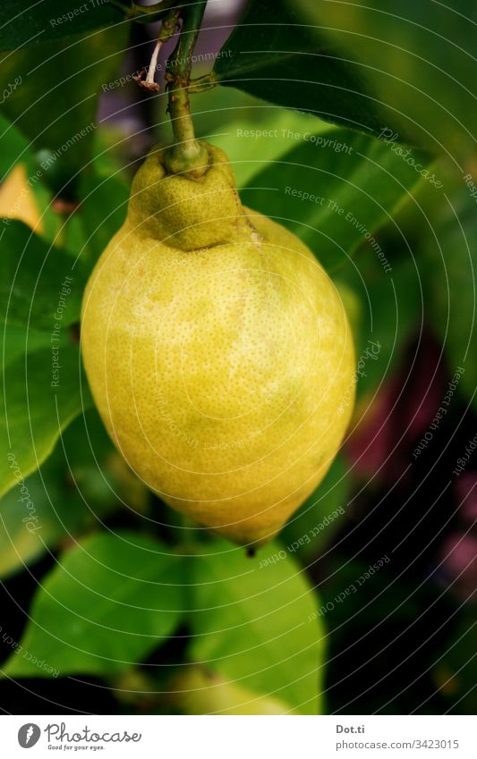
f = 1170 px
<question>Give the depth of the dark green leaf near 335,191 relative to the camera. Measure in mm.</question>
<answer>324 millimeters</answer>
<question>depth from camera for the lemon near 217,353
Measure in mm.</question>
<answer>257 millimeters</answer>
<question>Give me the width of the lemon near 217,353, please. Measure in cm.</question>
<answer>6.0 centimeters</answer>
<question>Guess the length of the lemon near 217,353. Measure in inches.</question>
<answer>3.6 inches</answer>
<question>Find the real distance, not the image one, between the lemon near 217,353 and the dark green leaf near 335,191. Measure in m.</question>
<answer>0.087 meters</answer>
